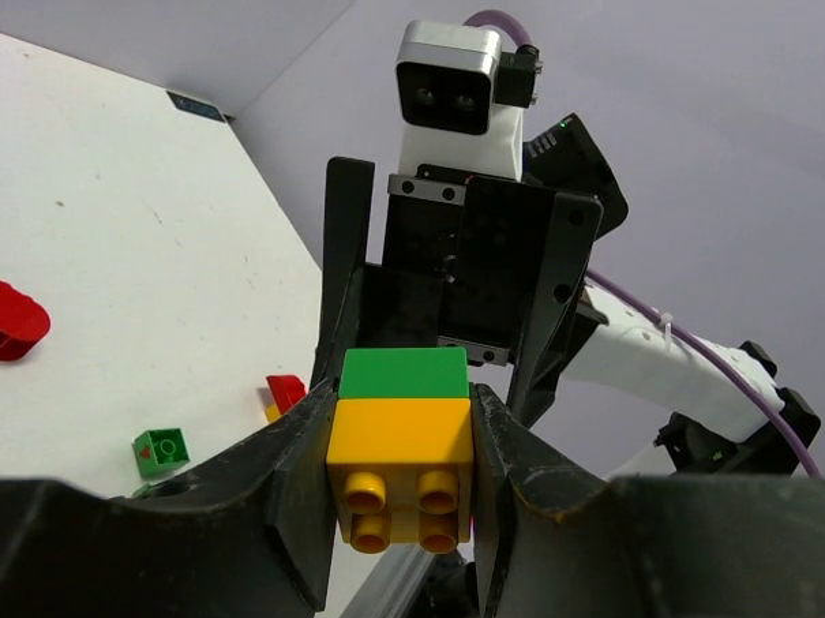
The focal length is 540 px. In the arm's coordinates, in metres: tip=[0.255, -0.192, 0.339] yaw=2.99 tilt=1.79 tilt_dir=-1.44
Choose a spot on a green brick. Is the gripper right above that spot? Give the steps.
Green brick: pixel (374, 371)
Where the gripper would land: (406, 392)
Gap right in the picture ≈ -0.015 m
Gap up in the picture ≈ -0.008 m (measured parallel to the ground, though from here the point appears above the landing spot)
Picture right, in the arm's axes = (cos(yaw), sin(yaw)) = (cos(2.99), sin(2.99)) = (-0.989, 0.151)
Picture up, in the arm's axes = (-sin(yaw), cos(yaw)) = (-0.151, -0.989)
Move = gap right * picture right + gap up * picture up = -0.015 * (-0.989, 0.151) + (-0.008) * (-0.151, -0.989) = (0.016, 0.006) m
Target = tip + move = (0.255, -0.192) + (0.016, 0.006) = (0.271, -0.186) m
Distance to move = sqrt(0.016^2 + 0.006^2) = 0.017 m
Lined up (within 0.02 m)? 0.017 < 0.02, so yes
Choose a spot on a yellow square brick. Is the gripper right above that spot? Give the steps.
Yellow square brick: pixel (401, 450)
Where the gripper would land: (406, 392)
Gap right in the picture ≈ -0.006 m
Gap up in the picture ≈ -0.032 m
Picture right, in the arm's axes = (cos(yaw), sin(yaw)) = (cos(2.99), sin(2.99)) = (-0.989, 0.151)
Picture up, in the arm's axes = (-sin(yaw), cos(yaw)) = (-0.151, -0.989)
Move = gap right * picture right + gap up * picture up = -0.006 * (-0.989, 0.151) + (-0.032) * (-0.151, -0.989) = (0.011, 0.031) m
Target = tip + move = (0.255, -0.192) + (0.011, 0.031) = (0.266, -0.161) m
Distance to move = sqrt(0.011^2 + 0.031^2) = 0.033 m
Lined up (within 0.02 m)? 0.033 >= 0.02, so no
